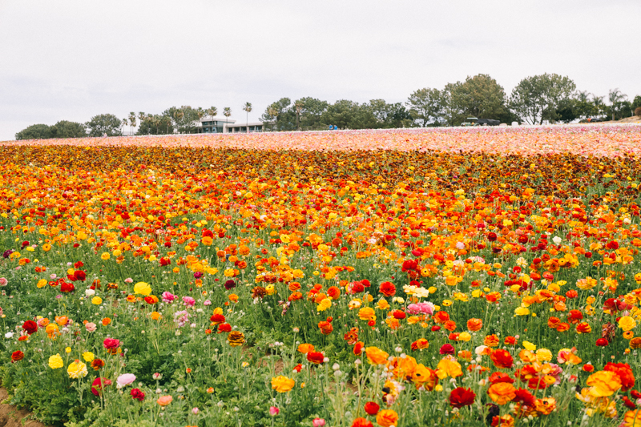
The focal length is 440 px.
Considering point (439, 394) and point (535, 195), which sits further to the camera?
point (535, 195)

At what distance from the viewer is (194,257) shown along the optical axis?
3.93m

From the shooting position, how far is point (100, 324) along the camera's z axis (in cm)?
376

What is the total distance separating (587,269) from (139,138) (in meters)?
34.8

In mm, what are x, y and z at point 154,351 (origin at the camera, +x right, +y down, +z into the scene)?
(-1283, 1064, 3422)

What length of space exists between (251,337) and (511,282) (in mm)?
2192

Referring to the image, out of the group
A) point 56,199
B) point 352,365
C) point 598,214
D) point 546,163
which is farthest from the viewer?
point 546,163

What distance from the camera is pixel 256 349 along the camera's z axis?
3.69m

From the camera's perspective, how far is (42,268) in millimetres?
4117

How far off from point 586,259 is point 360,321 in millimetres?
2880

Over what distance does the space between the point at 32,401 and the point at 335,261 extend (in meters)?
2.91

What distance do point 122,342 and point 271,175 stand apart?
337 inches

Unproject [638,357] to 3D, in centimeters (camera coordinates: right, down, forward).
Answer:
(217, 98, 301)

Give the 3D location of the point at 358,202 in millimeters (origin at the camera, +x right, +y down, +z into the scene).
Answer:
(698, -206, 8125)

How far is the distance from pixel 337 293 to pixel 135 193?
546cm

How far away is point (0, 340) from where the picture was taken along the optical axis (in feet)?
12.2

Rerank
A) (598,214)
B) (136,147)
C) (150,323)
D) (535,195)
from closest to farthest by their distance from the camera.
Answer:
1. (150,323)
2. (598,214)
3. (535,195)
4. (136,147)

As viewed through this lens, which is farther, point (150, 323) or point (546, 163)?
point (546, 163)

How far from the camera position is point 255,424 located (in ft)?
8.95

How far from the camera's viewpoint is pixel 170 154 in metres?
18.0

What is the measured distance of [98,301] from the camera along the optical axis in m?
3.20

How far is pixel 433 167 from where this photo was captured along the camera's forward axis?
446 inches

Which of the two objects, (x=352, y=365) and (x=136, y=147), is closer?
(x=352, y=365)
